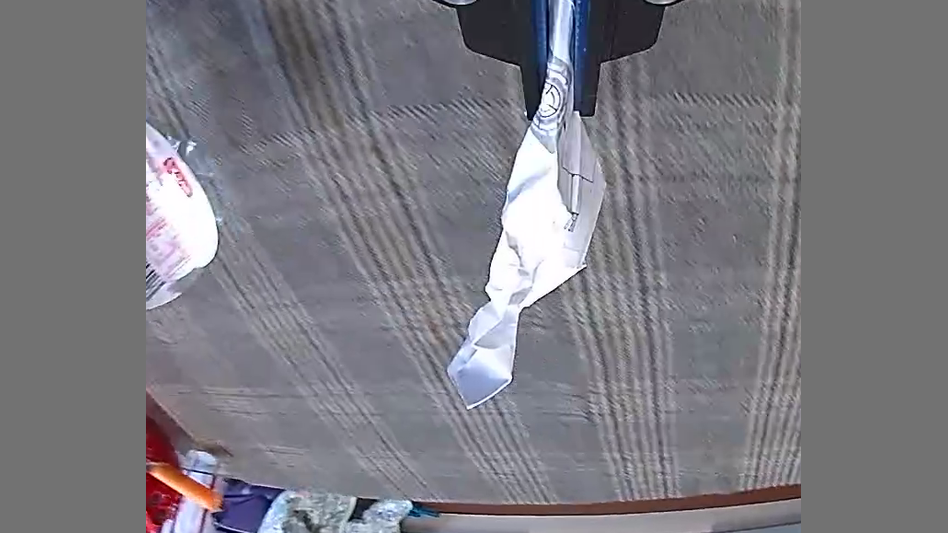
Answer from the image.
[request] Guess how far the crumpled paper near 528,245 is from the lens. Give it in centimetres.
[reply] ~12.7 cm
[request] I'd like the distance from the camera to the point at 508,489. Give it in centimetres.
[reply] ~52.0 cm
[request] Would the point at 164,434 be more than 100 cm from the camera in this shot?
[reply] No
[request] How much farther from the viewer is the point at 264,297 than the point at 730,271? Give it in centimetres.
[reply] ~9.0 cm
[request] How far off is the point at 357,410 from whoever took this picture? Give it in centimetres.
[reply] ~46.4 cm
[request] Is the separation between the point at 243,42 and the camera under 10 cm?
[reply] No
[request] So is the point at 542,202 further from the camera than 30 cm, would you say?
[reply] No
